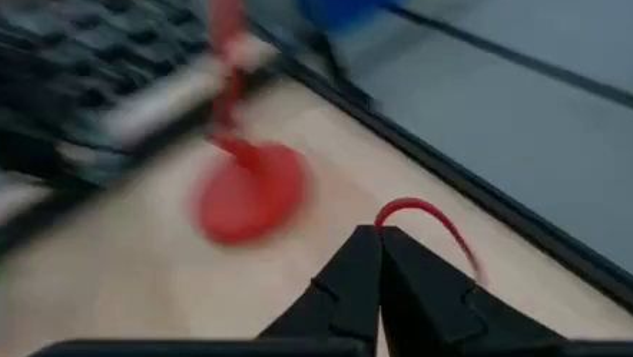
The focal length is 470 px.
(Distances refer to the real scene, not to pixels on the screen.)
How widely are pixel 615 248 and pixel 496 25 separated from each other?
1.131 metres

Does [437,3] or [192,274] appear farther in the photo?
[437,3]

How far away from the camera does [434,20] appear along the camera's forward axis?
6.860 ft

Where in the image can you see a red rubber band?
(428, 227)

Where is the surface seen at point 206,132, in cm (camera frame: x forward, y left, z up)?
(64.7, 15.2, 6.4)

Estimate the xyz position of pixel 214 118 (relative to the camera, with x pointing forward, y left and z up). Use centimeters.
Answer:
(66.4, 14.5, 8.6)

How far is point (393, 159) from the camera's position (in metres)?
0.516

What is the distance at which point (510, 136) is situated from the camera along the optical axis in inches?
60.78

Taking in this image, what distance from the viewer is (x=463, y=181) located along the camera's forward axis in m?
0.455

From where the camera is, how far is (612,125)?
1452 mm

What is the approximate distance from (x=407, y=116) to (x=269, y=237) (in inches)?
53.22

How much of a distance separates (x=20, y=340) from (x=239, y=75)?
42.3cm

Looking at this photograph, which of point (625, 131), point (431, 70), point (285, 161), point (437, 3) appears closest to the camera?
point (285, 161)

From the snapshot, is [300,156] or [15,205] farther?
[15,205]

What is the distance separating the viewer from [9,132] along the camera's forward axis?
1.428ft

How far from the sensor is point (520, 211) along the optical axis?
16.28 inches

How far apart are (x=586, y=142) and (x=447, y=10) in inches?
38.78

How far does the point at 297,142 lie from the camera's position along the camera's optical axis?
0.581 metres
